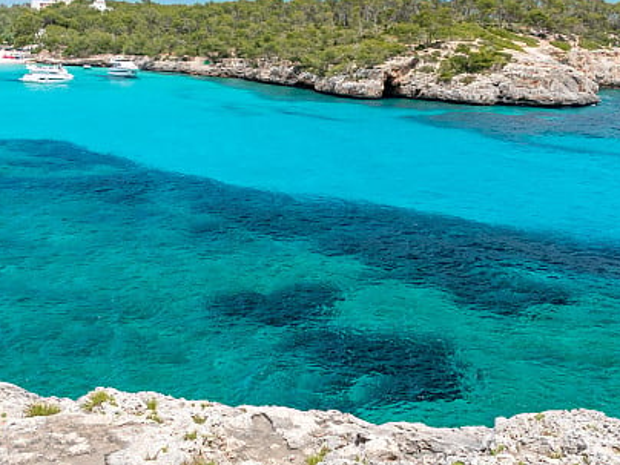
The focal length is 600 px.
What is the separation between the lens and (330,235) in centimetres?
3404

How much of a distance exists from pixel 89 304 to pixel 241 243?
966cm

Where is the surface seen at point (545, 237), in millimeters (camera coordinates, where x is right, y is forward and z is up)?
(13165, 34398, -185)

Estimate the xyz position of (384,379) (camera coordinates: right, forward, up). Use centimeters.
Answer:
(243, 2052, -482)

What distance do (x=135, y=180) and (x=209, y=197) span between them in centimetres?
756

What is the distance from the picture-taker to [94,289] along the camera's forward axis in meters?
26.0

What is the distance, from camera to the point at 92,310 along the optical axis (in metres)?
24.2

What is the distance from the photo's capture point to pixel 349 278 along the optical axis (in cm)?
2808

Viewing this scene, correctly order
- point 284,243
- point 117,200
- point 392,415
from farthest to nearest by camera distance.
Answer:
point 117,200, point 284,243, point 392,415

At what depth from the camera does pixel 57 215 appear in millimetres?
35861

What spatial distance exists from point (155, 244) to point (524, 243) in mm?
19804

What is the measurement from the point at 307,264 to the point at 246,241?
4.60 metres

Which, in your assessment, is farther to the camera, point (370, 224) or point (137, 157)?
point (137, 157)

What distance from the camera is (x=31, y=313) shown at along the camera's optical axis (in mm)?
23693

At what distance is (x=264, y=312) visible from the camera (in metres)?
24.7

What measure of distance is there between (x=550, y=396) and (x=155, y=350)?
13.2 metres

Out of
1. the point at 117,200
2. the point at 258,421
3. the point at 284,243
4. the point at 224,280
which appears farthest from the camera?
the point at 117,200

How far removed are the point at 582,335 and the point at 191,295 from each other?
15546mm

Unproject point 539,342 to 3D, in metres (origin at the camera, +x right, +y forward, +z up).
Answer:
(8.42, 22.90, -4.01)

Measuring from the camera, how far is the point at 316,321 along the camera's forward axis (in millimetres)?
24157

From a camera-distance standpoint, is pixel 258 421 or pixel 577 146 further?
pixel 577 146

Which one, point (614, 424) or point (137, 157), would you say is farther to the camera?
point (137, 157)

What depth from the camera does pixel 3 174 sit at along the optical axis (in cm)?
4579
